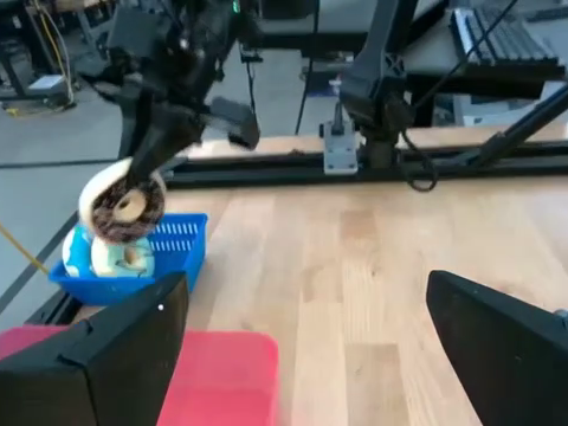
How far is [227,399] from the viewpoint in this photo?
32.8 cm

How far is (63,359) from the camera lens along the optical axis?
0.193 ft

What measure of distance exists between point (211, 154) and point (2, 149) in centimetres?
326.2

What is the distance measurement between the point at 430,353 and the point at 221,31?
0.349m

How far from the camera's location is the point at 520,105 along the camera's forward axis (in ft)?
2.700

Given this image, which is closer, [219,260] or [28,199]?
[219,260]

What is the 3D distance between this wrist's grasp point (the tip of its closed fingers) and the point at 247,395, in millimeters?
263

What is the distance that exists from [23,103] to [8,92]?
166mm

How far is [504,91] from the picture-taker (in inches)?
28.64

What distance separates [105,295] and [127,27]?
0.268 meters

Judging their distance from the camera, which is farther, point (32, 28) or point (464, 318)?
point (32, 28)

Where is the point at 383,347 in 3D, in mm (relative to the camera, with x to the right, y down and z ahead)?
(92, 125, 357)

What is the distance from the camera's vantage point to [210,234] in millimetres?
520

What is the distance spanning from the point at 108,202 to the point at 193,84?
132mm

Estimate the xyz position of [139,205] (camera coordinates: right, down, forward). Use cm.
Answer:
(-14.3, -0.7, 37.3)

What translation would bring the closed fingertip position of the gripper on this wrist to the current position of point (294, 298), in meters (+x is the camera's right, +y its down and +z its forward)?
(0.004, 0.072, 0.305)

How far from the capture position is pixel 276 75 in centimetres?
359.0

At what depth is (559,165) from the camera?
21.45 inches

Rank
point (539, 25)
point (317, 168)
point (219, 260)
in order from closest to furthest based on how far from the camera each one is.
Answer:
point (219, 260) → point (317, 168) → point (539, 25)

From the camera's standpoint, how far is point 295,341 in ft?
1.218

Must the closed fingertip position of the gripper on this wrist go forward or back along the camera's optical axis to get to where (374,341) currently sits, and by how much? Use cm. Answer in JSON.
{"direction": "forward", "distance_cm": 25.4}

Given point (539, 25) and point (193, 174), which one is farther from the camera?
point (539, 25)

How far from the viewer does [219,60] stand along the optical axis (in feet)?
1.192

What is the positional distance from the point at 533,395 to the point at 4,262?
2321 millimetres

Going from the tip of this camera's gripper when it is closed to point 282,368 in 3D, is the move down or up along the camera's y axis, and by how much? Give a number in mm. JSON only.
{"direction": "down", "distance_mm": 122}

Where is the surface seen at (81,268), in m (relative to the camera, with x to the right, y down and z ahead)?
(-0.216, 0.059, 0.399)

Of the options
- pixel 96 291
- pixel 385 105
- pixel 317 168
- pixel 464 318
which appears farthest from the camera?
pixel 317 168
